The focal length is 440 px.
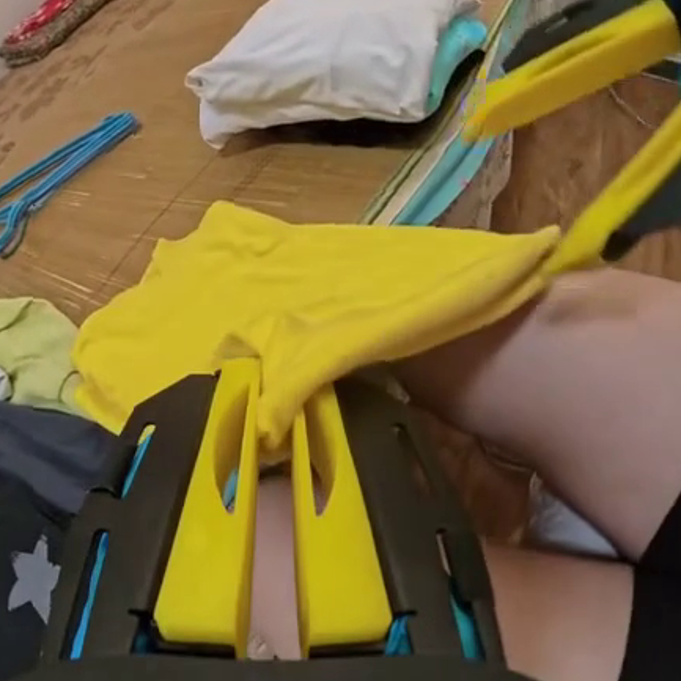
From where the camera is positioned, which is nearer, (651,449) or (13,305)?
(651,449)

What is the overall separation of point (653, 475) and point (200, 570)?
11.04 inches

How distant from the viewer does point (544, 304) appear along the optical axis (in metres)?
0.286

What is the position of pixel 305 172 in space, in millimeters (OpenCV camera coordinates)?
(-40, -210, 531)

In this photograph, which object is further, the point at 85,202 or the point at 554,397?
the point at 85,202

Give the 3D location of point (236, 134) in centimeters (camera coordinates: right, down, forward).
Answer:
(-15.0, -31.4, 62.0)

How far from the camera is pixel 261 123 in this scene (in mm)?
532

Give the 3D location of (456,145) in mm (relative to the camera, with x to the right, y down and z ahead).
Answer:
(146, -239, 512)

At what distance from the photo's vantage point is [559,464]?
0.286 meters

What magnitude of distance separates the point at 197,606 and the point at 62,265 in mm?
661

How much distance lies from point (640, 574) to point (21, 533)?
0.507 metres

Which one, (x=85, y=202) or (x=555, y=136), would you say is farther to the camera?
(x=555, y=136)

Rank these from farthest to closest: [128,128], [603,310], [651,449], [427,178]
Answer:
[128,128], [427,178], [603,310], [651,449]

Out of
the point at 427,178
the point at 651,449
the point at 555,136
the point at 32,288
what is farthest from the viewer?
the point at 555,136

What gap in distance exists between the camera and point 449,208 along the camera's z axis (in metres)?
0.512

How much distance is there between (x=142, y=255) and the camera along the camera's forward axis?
524mm

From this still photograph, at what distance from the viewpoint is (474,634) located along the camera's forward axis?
0.062m

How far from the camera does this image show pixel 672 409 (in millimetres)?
231

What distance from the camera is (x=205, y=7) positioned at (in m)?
1.021

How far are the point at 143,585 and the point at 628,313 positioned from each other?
308 mm

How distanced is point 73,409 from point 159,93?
71.6cm

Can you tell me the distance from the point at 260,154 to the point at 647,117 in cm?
144.6

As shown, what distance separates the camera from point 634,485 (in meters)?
0.242
